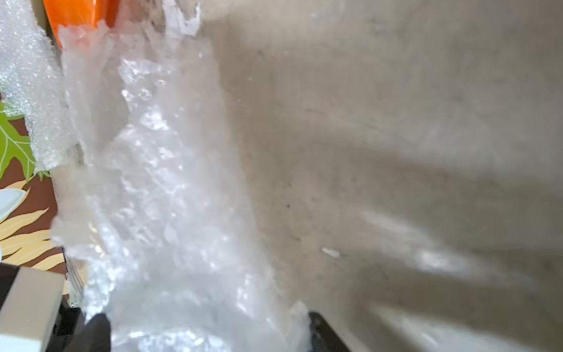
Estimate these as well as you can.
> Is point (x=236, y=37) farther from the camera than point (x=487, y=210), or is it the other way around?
point (x=236, y=37)
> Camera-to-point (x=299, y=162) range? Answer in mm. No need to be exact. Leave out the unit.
105
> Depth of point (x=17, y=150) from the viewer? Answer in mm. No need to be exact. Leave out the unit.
563
